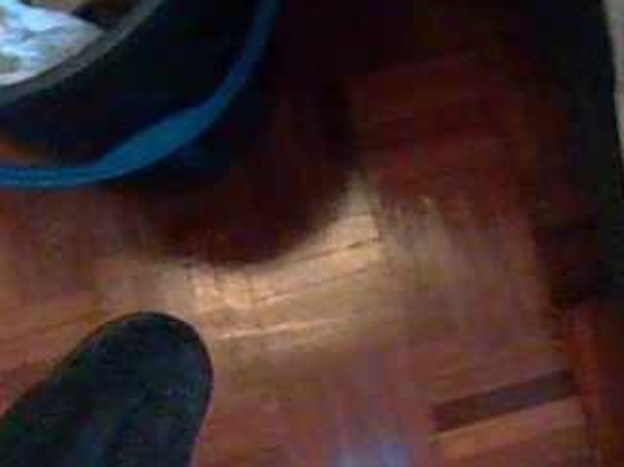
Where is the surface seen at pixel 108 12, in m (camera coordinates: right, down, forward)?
(-0.136, -0.148, 0.572)

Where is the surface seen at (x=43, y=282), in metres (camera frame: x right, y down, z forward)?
(-0.230, 0.045, 0.712)

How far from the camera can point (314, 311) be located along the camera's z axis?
66.6cm

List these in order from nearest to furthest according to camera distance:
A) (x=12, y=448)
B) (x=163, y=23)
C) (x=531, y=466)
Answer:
(x=12, y=448), (x=163, y=23), (x=531, y=466)

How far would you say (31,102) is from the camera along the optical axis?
17.17 inches

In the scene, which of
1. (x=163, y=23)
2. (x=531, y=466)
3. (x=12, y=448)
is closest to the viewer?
(x=12, y=448)

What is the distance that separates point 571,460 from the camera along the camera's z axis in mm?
616

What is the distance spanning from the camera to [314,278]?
672 millimetres

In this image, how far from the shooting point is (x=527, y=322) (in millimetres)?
641

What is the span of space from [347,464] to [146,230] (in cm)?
26.6

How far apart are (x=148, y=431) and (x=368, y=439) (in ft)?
1.921

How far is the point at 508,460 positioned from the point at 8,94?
45.3 cm

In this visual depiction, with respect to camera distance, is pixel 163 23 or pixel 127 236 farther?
pixel 127 236

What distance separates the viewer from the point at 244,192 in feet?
2.282

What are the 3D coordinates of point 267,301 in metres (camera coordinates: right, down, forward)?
(-0.037, 0.060, 0.675)

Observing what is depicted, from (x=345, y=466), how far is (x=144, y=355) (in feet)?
1.916

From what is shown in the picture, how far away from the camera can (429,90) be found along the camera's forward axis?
689 millimetres

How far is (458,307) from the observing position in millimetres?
651

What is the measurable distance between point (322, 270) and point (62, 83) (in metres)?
0.300

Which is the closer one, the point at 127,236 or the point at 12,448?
the point at 12,448

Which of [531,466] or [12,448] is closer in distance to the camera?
[12,448]

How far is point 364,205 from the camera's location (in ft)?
2.226

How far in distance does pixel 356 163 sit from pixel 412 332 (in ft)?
0.508
